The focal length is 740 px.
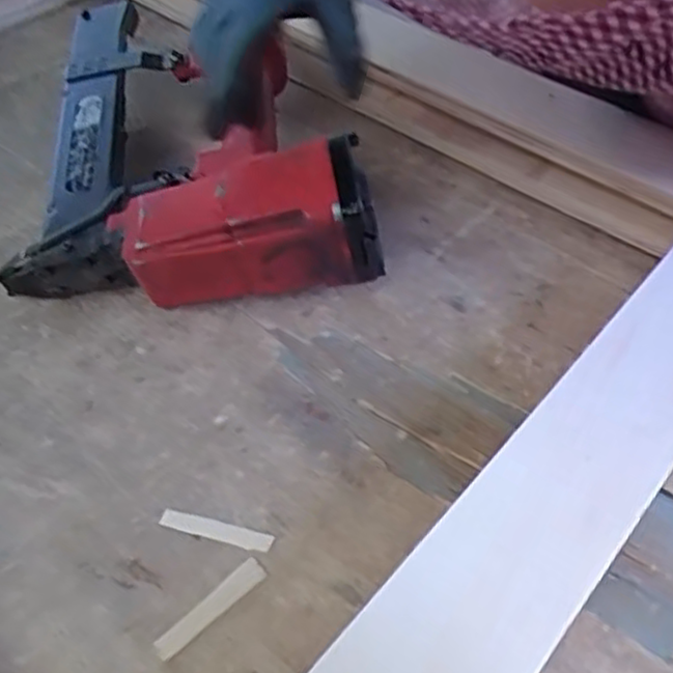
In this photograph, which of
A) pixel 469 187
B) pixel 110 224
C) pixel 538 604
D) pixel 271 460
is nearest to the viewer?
pixel 538 604

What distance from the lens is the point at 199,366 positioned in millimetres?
457

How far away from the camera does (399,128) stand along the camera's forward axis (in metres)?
0.61

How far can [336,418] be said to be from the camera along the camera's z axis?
43.7 cm

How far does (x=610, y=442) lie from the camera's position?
14.61 inches

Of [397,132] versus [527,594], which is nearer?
[527,594]

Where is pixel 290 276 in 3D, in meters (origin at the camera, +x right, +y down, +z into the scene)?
(-0.028, -0.037, 0.457)

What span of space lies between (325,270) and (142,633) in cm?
22.6

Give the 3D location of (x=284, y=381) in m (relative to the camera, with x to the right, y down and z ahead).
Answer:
(-0.032, 0.027, 0.454)

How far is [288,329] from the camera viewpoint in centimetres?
48.1

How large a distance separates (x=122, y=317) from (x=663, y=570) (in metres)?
0.35

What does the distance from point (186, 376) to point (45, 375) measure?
0.282 feet

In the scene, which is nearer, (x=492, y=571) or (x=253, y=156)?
(x=492, y=571)

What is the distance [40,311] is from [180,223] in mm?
124

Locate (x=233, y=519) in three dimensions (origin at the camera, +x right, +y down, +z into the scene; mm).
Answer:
(-55, 97, 395)

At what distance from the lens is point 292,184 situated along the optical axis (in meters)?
0.44

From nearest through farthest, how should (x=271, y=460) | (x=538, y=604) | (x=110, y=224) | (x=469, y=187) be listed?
(x=538, y=604)
(x=271, y=460)
(x=110, y=224)
(x=469, y=187)

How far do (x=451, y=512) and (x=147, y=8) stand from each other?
655 millimetres

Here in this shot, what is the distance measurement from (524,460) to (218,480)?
0.17m

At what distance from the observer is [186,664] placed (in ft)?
1.13

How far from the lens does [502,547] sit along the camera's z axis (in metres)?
0.34

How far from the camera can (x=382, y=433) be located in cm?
43.0

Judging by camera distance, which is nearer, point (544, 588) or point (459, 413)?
point (544, 588)
